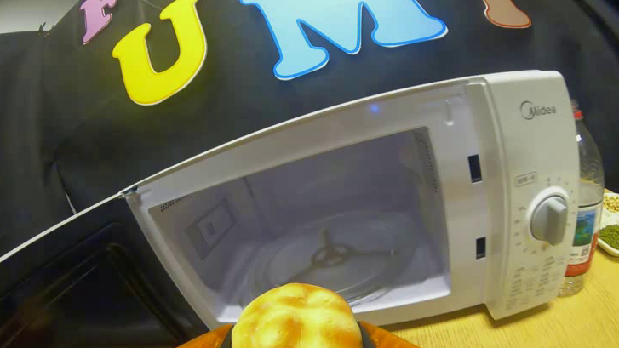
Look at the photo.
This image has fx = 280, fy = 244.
distance from the round golden bread bun at pixel column 296, row 345 to pixel column 331, row 248? No need to be exact.
25 cm
I want to know how far pixel column 316, row 143 is from the white microwave at pixel column 511, row 156. No need to be exact.
13 cm
How distant is pixel column 143, row 129 from pixel column 260, row 39? No need to be exact.
37 cm
Give me the range from the camera to the round golden bread bun at pixel column 296, row 345. No need to be exact.
9 cm
Pixel column 313, row 310 to pixel column 453, row 214, how far? No need to be exact.
13 cm
Would you say pixel column 313, row 310 is behind the white microwave at pixel column 511, row 156, depth-wise, from the camera's view?
No
